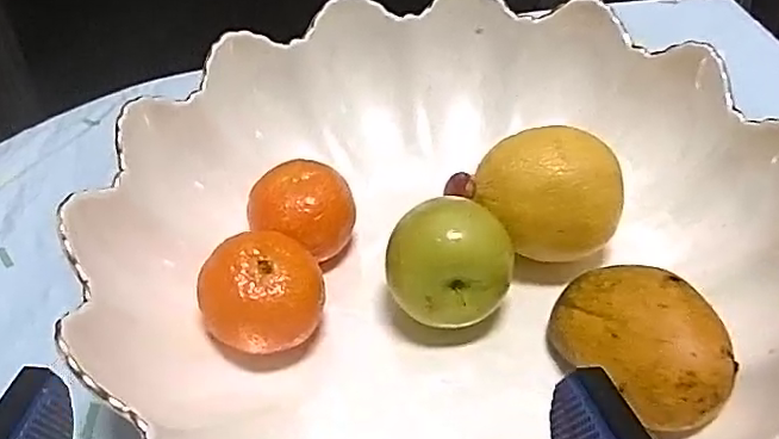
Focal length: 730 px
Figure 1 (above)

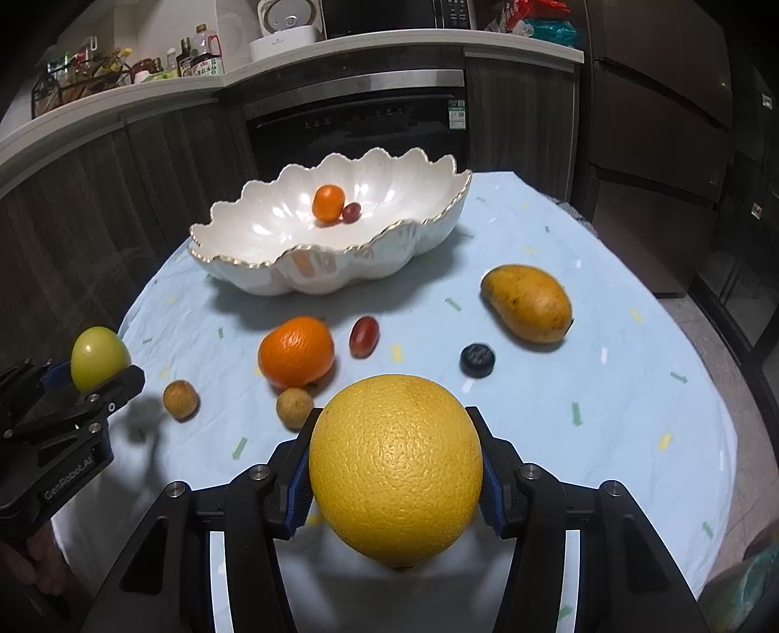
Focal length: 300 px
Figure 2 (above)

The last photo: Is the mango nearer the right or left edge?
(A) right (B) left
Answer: (A) right
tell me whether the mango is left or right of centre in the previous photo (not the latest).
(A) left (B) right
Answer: (B) right
